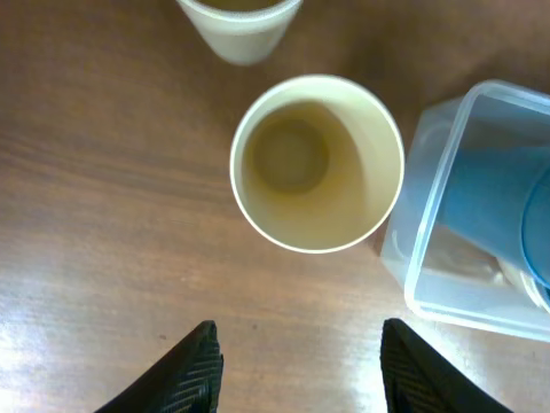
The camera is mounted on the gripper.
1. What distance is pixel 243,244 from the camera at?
approx. 368 millimetres
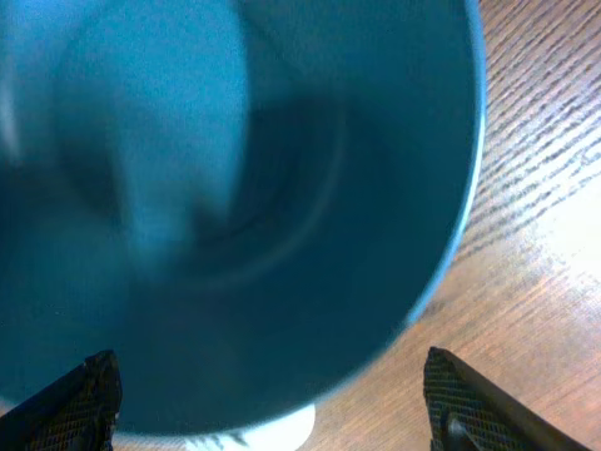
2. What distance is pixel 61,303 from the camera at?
approx. 141 millimetres
